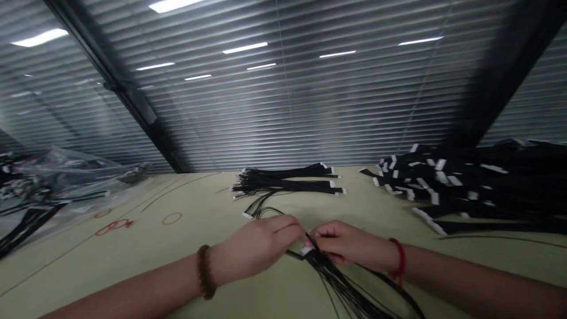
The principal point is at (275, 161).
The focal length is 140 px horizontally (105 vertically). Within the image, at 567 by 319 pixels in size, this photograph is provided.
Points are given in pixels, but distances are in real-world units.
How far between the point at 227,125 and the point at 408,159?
614 millimetres

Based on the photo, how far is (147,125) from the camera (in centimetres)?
52.3

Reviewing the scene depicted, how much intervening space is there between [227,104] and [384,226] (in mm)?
592

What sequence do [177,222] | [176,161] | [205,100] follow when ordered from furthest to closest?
[176,161], [205,100], [177,222]

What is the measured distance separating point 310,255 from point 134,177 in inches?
28.06

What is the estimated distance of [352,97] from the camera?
1.345 feet

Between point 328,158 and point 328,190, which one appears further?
point 328,158

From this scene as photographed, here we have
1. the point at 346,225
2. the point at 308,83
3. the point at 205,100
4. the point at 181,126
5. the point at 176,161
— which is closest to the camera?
the point at 346,225

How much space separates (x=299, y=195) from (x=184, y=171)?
0.584m

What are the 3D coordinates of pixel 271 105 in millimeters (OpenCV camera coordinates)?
(-14, -240, 453)

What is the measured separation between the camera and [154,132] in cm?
54.4

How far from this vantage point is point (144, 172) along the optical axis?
0.610 metres

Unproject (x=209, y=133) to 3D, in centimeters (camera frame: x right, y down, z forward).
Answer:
(-26.2, -14.5, 55.3)

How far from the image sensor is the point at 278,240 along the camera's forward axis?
173 mm

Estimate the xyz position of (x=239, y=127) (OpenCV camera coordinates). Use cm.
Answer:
(-13.5, -16.2, 51.5)

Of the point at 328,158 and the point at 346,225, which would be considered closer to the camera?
the point at 346,225

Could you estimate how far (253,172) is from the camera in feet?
1.754

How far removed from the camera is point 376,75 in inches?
14.90

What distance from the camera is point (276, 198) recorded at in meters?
0.382

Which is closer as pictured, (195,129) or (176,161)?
(195,129)

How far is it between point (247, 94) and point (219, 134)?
0.725 ft

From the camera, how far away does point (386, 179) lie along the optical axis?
0.391 metres

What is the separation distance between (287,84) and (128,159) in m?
0.811
